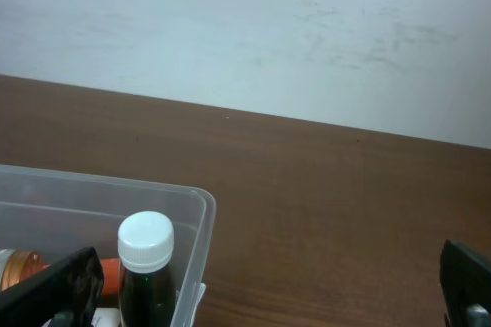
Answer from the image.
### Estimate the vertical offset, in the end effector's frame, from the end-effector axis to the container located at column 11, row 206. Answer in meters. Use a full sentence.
The up/down move of the end effector in its own frame that lines it up with the container located at column 11, row 206 is 0.079 meters down.

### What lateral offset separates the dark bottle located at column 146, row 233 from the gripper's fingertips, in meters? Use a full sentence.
The lateral move that lines the hand up with the dark bottle located at column 146, row 233 is 0.062 meters left.

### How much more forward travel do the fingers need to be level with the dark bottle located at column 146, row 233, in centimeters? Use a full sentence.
The forward distance from the fingertips along the gripper's axis to the dark bottle located at column 146, row 233 is 6.9 centimeters.

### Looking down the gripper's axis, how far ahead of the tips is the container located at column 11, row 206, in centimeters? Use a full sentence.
The along-axis distance from the fingertips to the container located at column 11, row 206 works out to 14.0 centimeters.

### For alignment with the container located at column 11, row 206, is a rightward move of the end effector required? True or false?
False

